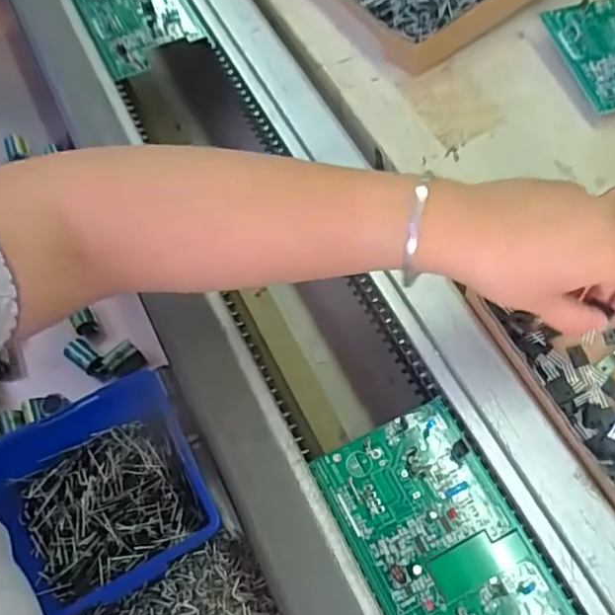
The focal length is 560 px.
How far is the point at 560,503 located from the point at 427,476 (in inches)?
3.09

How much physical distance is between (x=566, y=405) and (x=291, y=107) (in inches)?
13.03

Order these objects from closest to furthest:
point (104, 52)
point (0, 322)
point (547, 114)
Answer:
point (0, 322)
point (547, 114)
point (104, 52)

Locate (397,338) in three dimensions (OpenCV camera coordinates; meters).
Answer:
(0.064, 0.023, 0.391)

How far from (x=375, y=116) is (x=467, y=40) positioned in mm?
113

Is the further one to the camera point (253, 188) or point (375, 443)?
point (375, 443)

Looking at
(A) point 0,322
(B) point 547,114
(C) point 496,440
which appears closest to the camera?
(A) point 0,322

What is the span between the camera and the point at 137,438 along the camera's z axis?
38.2 centimetres

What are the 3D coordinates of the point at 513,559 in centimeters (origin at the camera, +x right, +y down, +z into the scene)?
(12.1, 14.8, 30.7)

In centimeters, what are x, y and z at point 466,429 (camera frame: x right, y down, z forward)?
(10.2, 7.9, 34.6)

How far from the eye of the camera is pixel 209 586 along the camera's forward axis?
35.0 cm

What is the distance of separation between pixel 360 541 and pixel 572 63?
0.42m

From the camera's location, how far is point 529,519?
12.41 inches

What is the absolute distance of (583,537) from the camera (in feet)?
0.97

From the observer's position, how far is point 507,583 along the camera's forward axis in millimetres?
300

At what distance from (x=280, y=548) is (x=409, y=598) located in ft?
0.26

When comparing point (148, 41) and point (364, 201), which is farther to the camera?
point (148, 41)

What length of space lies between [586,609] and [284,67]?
0.48 metres

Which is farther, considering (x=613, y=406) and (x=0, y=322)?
(x=613, y=406)

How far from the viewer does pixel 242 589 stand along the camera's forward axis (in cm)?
34.7

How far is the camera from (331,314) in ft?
1.64

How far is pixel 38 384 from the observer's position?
47.1 centimetres

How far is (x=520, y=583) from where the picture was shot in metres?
0.30
